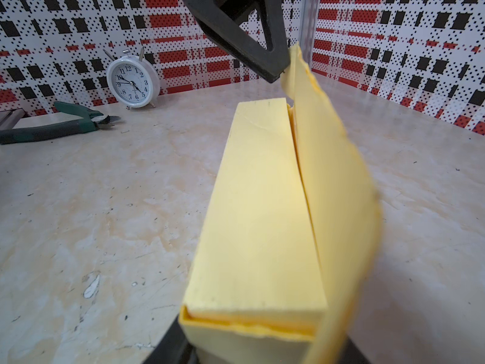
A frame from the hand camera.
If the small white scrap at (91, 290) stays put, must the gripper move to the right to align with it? nope
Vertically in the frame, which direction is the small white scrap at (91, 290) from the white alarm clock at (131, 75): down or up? down
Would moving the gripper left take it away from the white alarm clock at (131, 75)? nope
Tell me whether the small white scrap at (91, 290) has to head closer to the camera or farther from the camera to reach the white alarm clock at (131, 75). farther
